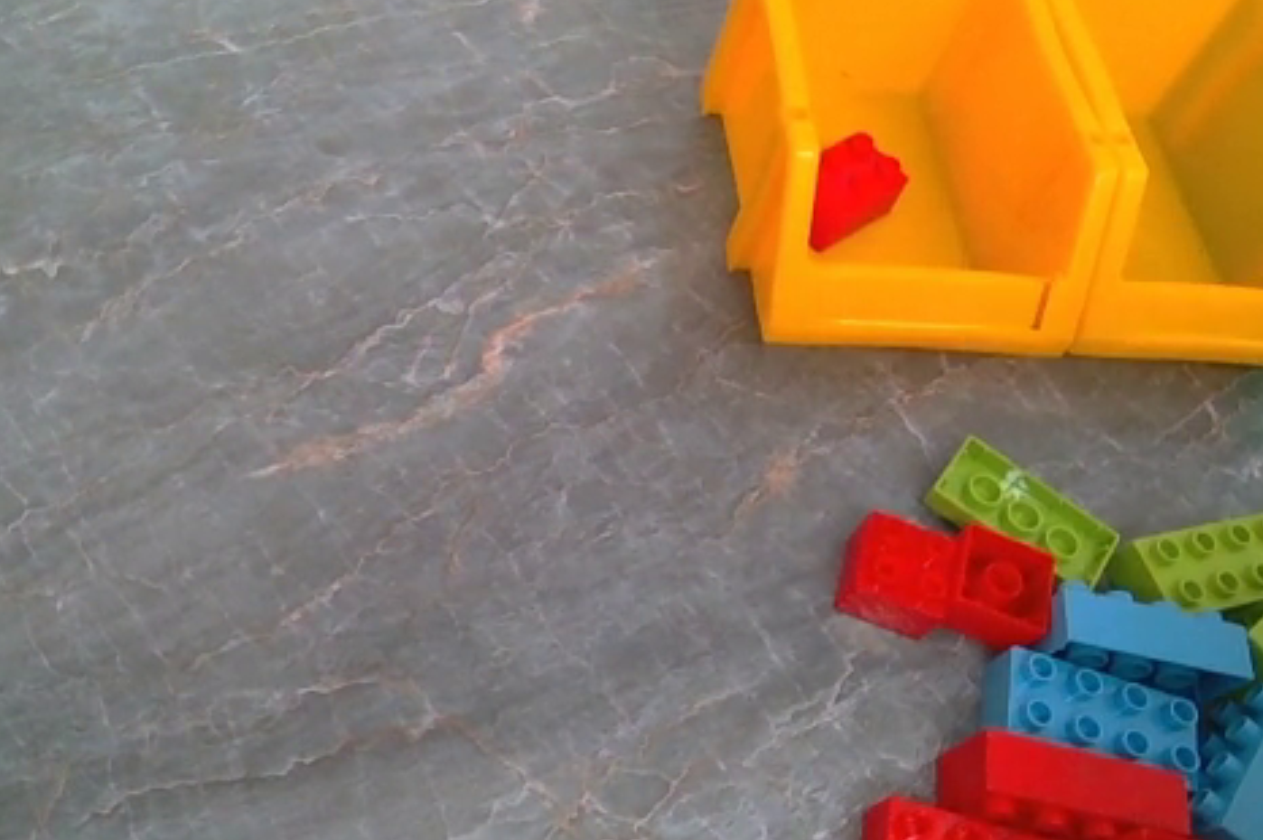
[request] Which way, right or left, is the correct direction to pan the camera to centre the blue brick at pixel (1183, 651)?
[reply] right
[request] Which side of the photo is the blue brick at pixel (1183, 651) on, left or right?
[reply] right
